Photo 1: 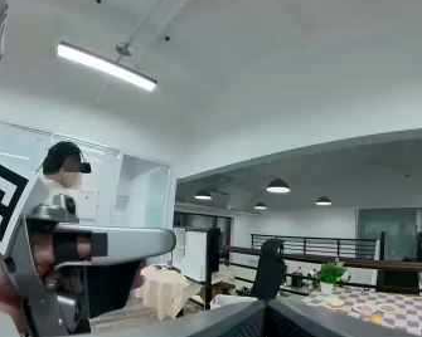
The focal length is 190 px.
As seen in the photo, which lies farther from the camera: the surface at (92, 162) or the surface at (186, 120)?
The more distant is the surface at (186, 120).
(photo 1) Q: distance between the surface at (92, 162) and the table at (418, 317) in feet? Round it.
approx 13 feet
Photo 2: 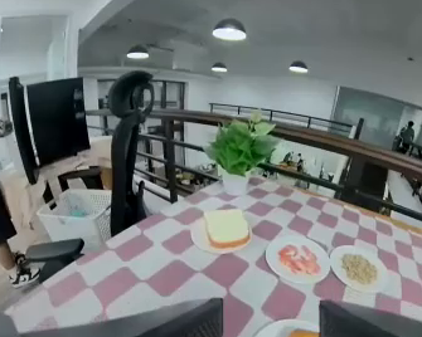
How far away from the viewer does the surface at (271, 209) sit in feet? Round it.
Maybe 2 feet.
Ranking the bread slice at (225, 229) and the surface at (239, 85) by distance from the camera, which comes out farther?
I'd go with the surface at (239, 85).
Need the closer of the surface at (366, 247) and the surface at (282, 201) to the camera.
The surface at (366, 247), I think.
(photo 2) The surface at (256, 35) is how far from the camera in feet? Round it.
Close to 16 feet.
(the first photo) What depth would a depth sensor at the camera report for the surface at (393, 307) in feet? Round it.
Roughly 2 feet.
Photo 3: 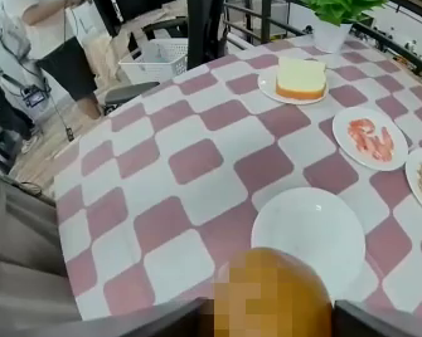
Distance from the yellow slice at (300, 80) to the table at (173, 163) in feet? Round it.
It's about 1 foot.
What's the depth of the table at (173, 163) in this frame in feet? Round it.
Somewhere near 1 foot.
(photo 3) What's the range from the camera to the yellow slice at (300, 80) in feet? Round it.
About 1 foot from the camera.
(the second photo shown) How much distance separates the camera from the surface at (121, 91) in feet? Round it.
The camera is 2 feet from the surface at (121, 91).
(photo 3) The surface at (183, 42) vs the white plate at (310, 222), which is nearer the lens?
It looks like the white plate at (310, 222) is nearer.
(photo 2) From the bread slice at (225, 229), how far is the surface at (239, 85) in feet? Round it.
Best guess: 22 feet.
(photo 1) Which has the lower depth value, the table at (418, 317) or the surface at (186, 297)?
The closer one is the table at (418, 317).
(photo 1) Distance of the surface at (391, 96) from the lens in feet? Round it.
It's 4 feet away.
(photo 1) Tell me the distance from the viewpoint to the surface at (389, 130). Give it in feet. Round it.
It's about 4 feet away.
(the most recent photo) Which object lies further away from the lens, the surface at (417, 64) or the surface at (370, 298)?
The more distant is the surface at (417, 64).
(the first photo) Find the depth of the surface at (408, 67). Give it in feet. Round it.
The camera is 4 feet from the surface at (408, 67).
